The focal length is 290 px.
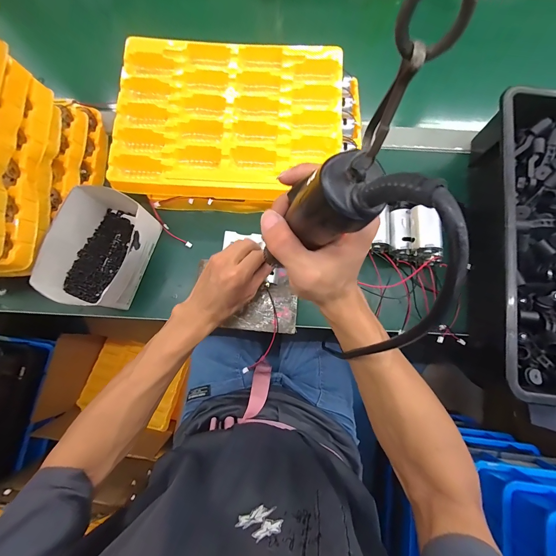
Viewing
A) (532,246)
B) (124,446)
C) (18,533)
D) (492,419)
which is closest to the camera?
(18,533)

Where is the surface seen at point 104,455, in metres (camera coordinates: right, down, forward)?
(-0.187, 0.191, 0.309)

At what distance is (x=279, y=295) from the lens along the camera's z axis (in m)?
0.426

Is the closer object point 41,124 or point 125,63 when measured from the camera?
point 41,124

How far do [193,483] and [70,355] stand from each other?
763 mm

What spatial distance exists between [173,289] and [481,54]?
1109mm

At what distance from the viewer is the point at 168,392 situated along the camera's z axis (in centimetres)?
89.9

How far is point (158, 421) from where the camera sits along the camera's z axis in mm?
874

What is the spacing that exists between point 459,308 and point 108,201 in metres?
0.555

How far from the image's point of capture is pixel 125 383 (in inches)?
12.76

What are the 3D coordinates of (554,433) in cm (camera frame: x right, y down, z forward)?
(68.0, 38.3, 70.5)

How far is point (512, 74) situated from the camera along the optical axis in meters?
0.850

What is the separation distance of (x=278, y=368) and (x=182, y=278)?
295 millimetres

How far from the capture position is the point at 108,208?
44.9 centimetres

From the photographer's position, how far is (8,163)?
1.072 ft

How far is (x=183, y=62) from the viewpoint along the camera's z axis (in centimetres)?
44.8

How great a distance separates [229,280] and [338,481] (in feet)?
0.887

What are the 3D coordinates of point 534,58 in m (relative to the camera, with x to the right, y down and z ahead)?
(0.720, -0.616, 0.804)

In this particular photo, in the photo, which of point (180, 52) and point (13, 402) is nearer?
point (180, 52)

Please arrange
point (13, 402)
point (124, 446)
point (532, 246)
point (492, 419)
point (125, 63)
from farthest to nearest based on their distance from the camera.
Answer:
point (492, 419) > point (13, 402) > point (125, 63) > point (532, 246) > point (124, 446)

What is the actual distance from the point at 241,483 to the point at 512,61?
1230 mm

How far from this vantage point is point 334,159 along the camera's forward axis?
0.137 m

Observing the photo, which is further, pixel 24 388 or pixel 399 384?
pixel 24 388
